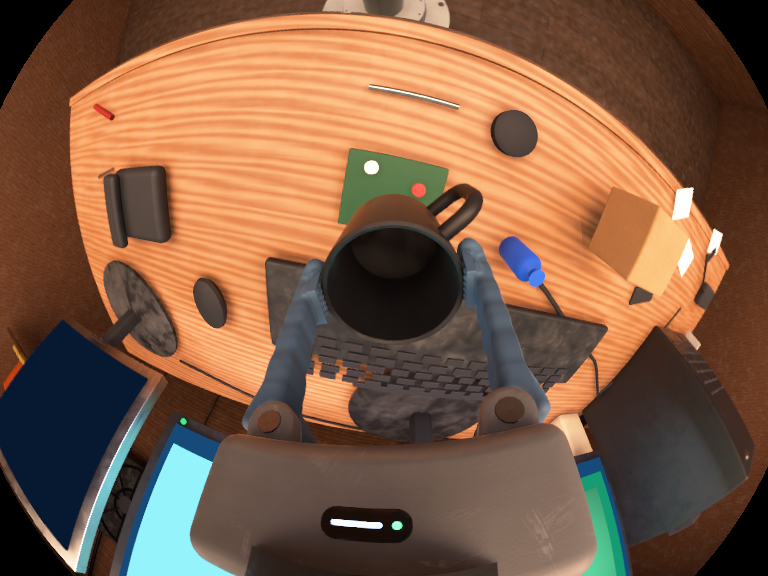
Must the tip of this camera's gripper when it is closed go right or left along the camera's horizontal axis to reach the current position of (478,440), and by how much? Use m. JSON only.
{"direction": "right", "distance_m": 0.016}

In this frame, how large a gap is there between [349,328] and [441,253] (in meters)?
0.10

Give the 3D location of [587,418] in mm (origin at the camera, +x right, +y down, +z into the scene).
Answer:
(862, 553, 737)

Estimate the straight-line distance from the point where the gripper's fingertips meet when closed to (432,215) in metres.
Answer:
0.05

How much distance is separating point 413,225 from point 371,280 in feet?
0.36

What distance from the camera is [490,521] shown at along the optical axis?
32mm

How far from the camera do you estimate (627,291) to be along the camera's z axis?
0.47 m

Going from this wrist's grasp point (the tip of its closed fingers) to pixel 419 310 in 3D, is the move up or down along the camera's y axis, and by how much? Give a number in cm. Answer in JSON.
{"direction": "down", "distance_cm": 3.0}

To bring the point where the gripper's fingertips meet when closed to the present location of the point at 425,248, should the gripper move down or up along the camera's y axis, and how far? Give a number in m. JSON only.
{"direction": "up", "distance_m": 0.023}

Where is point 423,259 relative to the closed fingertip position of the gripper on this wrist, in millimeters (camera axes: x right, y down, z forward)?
(31, -14, 59)

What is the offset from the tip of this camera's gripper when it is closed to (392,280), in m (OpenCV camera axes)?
(0.002, 0.006, 0.068)

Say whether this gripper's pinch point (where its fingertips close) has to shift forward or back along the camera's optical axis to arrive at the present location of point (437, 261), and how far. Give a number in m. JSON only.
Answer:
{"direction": "forward", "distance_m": 0.039}

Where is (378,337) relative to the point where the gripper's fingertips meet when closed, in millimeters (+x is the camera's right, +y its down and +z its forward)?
(-10, 48, 2)

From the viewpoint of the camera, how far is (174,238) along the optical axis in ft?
1.48

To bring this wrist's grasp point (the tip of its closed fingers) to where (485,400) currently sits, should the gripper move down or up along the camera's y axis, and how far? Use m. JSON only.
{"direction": "down", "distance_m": 0.046}

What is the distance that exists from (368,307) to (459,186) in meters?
0.12

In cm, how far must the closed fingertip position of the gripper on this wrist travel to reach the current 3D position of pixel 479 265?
6.2

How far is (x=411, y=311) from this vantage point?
20.0 centimetres

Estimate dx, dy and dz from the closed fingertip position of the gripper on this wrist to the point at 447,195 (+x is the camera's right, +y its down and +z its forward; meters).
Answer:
(0.042, -0.057, 0.005)

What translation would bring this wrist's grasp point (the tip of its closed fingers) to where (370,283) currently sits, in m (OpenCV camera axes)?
(-0.018, 0.009, 0.054)
